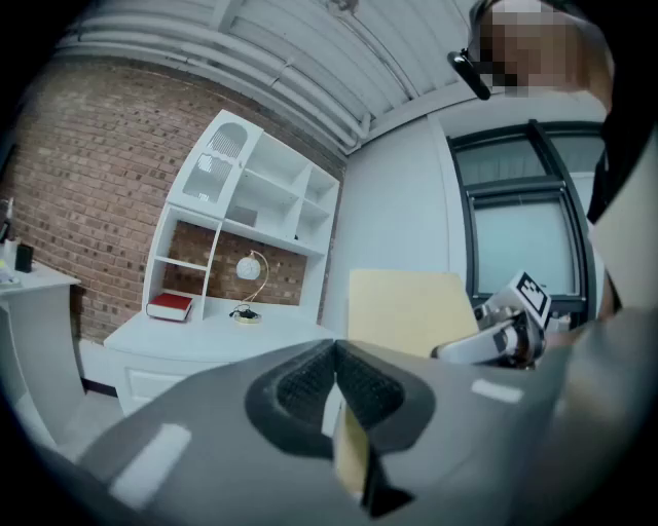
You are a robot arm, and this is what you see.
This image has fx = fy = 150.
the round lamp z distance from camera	78.3 centimeters
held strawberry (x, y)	no held strawberry visible
